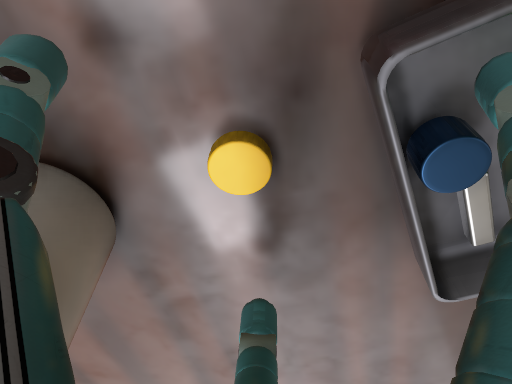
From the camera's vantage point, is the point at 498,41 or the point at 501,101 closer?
the point at 501,101

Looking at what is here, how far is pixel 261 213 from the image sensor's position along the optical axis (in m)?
0.182

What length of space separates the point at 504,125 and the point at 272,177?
97 millimetres

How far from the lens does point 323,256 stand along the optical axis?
0.199 meters

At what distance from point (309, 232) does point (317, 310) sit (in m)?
0.069

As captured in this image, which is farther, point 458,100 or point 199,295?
point 199,295

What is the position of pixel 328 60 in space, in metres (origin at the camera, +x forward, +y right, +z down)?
(0.135, 0.027, -0.050)

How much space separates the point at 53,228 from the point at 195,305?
0.113 metres

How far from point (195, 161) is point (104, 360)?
0.661ft

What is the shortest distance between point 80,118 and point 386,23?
5.01 inches

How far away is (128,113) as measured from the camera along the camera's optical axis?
150 millimetres

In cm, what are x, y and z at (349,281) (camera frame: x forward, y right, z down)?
(21.1, 5.5, 5.3)

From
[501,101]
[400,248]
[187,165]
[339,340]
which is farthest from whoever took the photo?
[339,340]

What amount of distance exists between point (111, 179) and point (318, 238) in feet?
0.358

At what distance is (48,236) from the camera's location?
139mm

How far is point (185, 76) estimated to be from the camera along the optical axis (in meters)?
0.140

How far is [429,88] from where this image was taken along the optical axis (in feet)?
0.452

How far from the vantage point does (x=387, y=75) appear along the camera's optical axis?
10.8 centimetres

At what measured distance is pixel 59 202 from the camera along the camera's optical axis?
15.2cm

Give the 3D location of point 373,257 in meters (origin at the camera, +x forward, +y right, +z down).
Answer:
(0.199, 0.065, 0.036)

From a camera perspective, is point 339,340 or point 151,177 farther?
point 339,340

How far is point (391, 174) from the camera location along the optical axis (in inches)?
6.51

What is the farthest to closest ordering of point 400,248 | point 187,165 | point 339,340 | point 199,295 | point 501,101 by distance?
point 339,340 → point 199,295 → point 400,248 → point 187,165 → point 501,101
